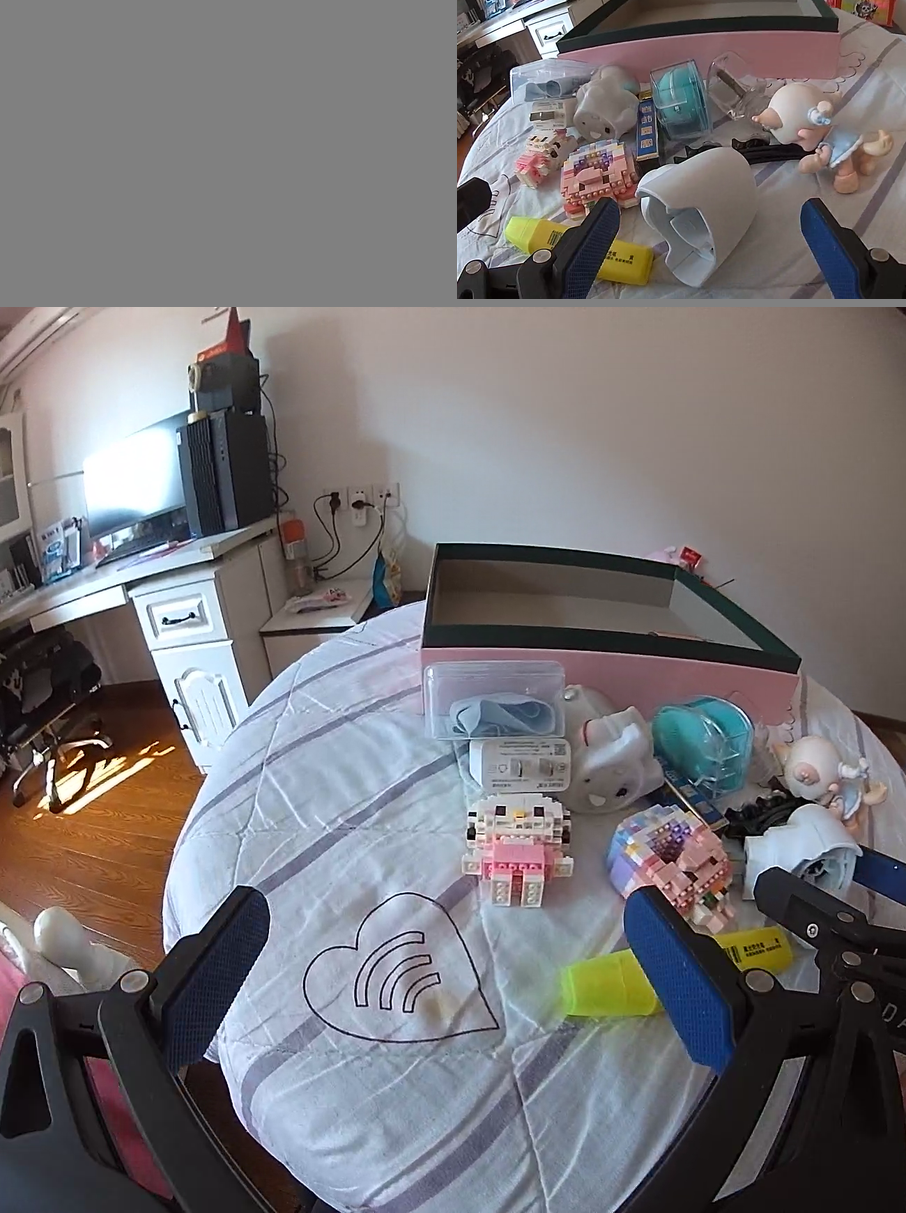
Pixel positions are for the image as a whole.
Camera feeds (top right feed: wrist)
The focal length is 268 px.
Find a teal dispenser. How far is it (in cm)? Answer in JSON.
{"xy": [681, 103], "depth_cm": 16.6}
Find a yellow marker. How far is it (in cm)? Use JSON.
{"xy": [627, 262], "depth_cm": 11.5}
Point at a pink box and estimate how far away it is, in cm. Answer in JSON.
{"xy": [700, 47], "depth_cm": 22.3}
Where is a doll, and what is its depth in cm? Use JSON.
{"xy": [818, 129], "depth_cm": 13.8}
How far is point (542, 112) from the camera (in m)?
0.18
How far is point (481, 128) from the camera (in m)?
1.45
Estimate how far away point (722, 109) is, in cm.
20.6
